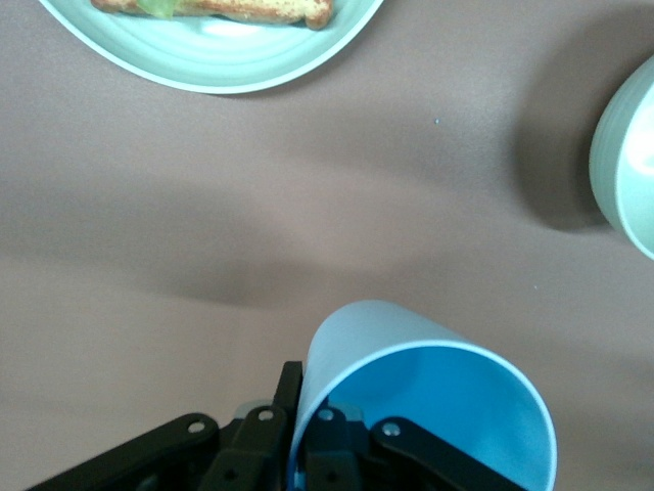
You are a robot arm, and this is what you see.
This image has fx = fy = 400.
Let me check the distance from the surface at [112, 91] to the surface at [493, 134].
About 22.4cm, straight-line.

Can you tell how far the surface at [112, 91] is from the camera?
I'd estimate 22.1cm.

Q: distance between the surface at [278, 145] and the plate at [204, 67]?
Around 5.7cm, point to point.

